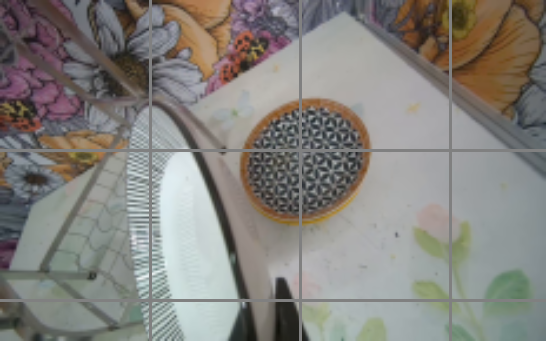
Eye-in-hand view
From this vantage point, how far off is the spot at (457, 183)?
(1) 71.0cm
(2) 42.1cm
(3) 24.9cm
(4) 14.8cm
(3)
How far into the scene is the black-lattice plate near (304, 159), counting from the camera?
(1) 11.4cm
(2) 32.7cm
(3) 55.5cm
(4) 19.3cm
(2)
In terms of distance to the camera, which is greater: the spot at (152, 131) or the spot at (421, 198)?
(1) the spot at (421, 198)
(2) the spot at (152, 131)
(1)
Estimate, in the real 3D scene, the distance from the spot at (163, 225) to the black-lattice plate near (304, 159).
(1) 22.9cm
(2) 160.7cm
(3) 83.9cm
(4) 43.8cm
(1)
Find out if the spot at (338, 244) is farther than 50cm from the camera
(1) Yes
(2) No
(2)
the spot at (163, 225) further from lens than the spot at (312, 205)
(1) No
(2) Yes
(1)
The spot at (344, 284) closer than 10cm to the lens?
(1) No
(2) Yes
(1)
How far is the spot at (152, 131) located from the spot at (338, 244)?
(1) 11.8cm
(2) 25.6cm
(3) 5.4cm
(2)
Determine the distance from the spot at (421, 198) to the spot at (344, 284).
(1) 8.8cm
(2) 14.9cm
(2)
